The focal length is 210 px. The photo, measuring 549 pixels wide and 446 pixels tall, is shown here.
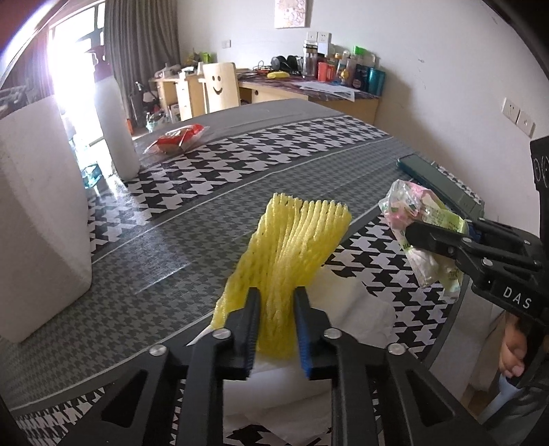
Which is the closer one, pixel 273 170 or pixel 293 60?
pixel 273 170

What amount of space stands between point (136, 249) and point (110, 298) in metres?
0.051

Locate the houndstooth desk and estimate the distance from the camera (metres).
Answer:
(240, 164), 0.244 metres

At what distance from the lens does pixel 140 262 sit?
0.151m

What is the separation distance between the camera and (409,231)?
12.9 centimetres

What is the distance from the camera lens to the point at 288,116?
0.377 meters

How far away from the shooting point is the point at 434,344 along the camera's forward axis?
111 mm

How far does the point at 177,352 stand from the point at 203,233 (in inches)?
4.71

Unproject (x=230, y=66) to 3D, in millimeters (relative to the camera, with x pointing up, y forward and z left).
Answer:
(767, 688, 200)

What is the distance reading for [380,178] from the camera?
0.242 m

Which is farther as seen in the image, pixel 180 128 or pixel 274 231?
pixel 180 128

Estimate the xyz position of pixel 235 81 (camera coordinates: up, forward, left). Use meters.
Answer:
(0.704, 0.742, 0.182)

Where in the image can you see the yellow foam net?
(291, 254)

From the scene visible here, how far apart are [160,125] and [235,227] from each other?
2.409 meters

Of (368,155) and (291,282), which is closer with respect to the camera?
(291,282)

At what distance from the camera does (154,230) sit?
17.3 centimetres

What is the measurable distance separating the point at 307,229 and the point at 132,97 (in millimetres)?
3249

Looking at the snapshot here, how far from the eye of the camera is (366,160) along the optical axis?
0.891 feet

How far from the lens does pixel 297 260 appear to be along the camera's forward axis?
0.431 feet
